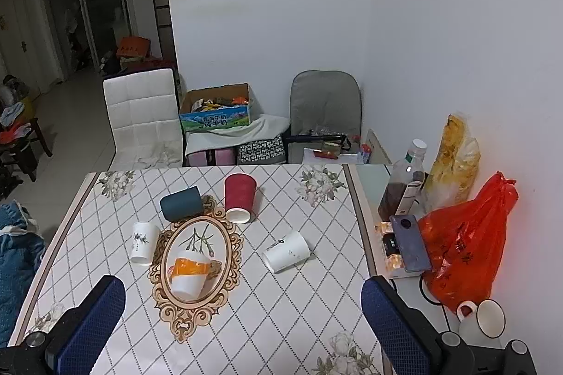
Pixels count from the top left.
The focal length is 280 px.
Question: which one closer to camera, the red cup at (x=241, y=185) or the red plastic bag at (x=464, y=237)?
Answer: the red plastic bag

Question: Would you mind estimating how wide the red cup at (x=241, y=185) is? A rough figure will do.
Answer: 72 millimetres

Question: Estimate the physical length of the red cup at (x=241, y=185) from the picture. A rough figure will do.
Answer: 129 millimetres

Question: Say the depth of the plain white cup at (x=146, y=233). A rough figure will do.
Answer: 625 millimetres

